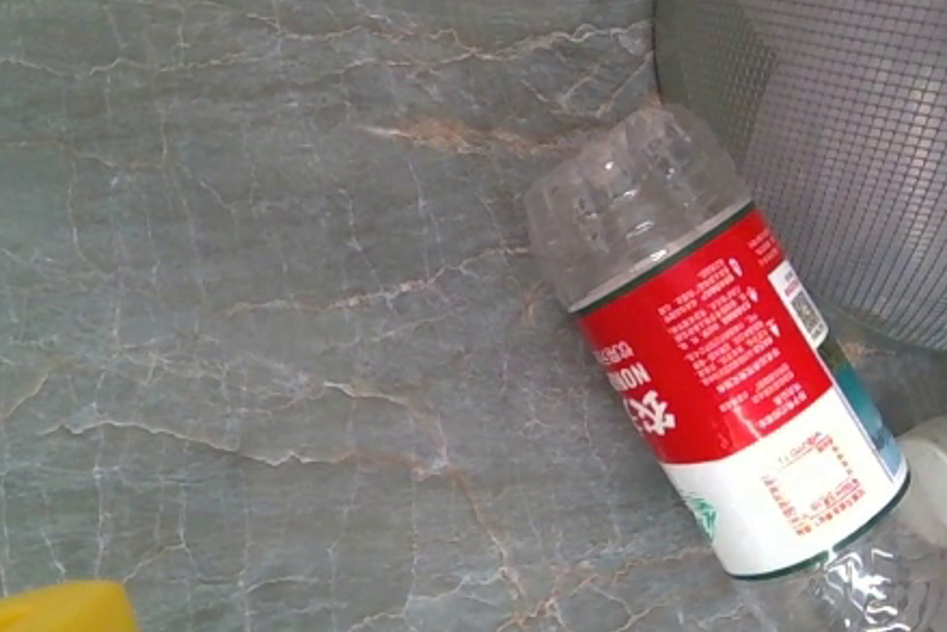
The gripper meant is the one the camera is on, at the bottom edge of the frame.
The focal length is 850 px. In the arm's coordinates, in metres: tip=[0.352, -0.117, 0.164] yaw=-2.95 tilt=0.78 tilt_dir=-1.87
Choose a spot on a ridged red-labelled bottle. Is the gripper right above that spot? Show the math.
Ridged red-labelled bottle: at (719, 385)
Spot straight below the gripper: (327, 551)
Gap right in the picture ≈ 0.092 m
Gap up in the picture ≈ 0.042 m
Picture right, in the arm's axes = (cos(yaw), sin(yaw)) = (cos(-2.95), sin(-2.95)) = (-0.982, -0.190)
Picture up, in the arm's axes = (-sin(yaw), cos(yaw)) = (0.190, -0.982)
Move = gap right × picture right + gap up × picture up = 0.092 × (-0.982, -0.190) + 0.042 × (0.190, -0.982) = (-0.082, -0.059) m
Target = tip + move = (0.352, -0.117) + (-0.082, -0.059) = (0.270, -0.176) m
Distance to move = √((-0.082)² + (-0.059)²) = 0.101 m
Lined up (within 0.02 m)? 0.101 ≥ 0.02, so no
